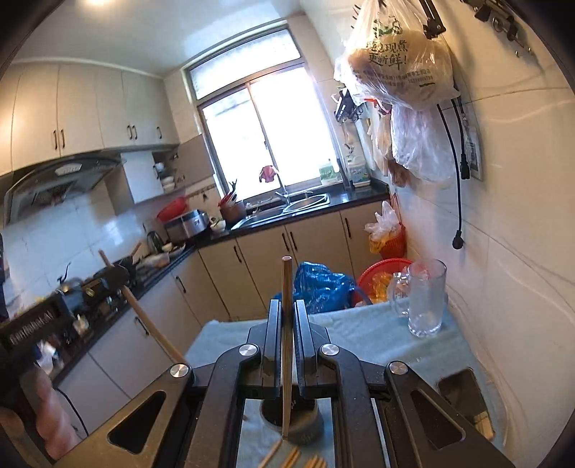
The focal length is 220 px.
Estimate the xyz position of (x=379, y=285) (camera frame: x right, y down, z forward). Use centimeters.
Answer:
(40.2, 15.4, 85.6)

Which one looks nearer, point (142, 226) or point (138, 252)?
point (138, 252)

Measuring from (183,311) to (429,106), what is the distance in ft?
5.231

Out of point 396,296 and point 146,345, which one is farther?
point 146,345

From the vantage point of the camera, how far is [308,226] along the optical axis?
1.420 meters

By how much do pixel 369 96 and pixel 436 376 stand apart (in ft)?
2.019

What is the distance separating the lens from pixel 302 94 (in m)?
1.630

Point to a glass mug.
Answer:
[424, 298]

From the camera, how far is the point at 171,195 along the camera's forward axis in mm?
2104

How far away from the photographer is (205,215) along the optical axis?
1937 millimetres

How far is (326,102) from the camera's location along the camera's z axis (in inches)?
60.49

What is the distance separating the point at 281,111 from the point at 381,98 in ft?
5.344

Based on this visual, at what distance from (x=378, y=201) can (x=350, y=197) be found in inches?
7.56

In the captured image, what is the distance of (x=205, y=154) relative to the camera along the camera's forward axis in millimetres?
1875

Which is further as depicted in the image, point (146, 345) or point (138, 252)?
point (138, 252)

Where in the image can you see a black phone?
[463, 396]

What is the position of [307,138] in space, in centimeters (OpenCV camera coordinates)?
(21.7, -97.3, 178.0)

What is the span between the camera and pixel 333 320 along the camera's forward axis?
0.531 metres

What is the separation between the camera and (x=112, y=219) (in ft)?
4.545
